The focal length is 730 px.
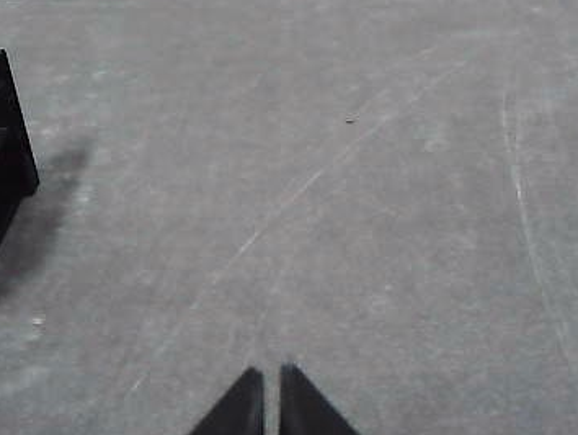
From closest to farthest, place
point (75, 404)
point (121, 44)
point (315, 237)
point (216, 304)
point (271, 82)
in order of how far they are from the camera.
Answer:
point (75, 404), point (216, 304), point (315, 237), point (271, 82), point (121, 44)

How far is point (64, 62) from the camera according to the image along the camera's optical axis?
1.776 feet

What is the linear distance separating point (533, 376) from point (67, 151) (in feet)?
0.939

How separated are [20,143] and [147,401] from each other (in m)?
0.175

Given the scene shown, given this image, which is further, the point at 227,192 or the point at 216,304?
the point at 227,192

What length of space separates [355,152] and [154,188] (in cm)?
11.5

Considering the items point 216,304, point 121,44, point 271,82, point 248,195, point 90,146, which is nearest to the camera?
point 216,304

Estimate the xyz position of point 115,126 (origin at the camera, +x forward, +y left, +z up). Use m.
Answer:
(0.455, 0.108, 0.057)

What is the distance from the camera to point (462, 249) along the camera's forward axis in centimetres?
34.3

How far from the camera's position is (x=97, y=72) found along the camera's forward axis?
525 mm

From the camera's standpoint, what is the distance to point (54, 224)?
1.206 feet

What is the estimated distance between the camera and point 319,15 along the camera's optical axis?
611 mm

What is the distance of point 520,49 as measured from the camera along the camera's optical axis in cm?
53.7

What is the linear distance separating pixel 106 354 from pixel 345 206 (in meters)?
0.144

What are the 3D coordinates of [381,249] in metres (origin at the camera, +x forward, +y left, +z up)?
(0.345, -0.043, -0.015)

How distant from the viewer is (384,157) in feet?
1.361

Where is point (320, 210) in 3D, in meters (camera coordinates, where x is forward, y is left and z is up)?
(0.372, -0.016, 0.004)

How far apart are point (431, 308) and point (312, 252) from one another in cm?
6.3

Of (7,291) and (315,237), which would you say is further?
(315,237)

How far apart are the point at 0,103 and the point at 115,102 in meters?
0.132

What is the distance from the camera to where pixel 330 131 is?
0.441m

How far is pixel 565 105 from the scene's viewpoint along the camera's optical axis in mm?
461

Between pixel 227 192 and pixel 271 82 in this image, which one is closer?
pixel 227 192
